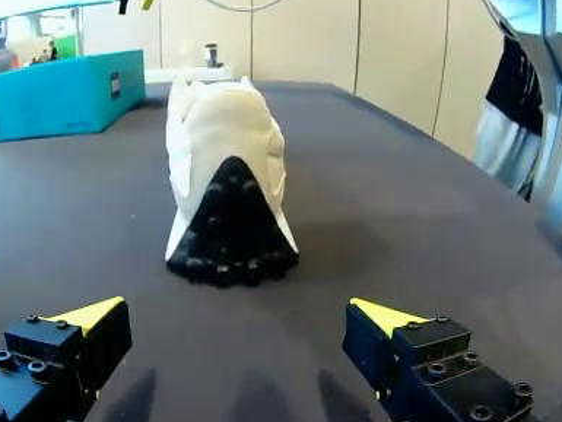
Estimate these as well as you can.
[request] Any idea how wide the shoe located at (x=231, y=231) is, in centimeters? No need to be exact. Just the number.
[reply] 7
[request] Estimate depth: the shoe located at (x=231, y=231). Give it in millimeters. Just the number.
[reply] 182
